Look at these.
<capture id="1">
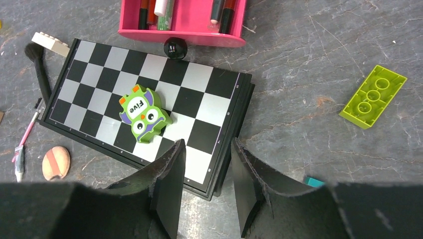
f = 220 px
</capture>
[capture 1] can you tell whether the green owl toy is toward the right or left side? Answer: Left.
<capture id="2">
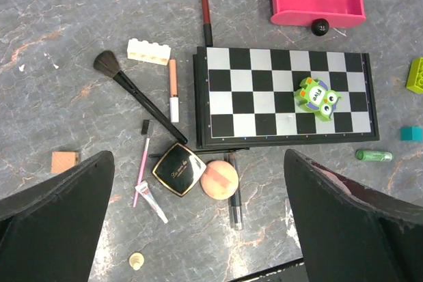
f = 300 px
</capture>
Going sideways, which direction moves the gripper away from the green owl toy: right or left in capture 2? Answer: Left.
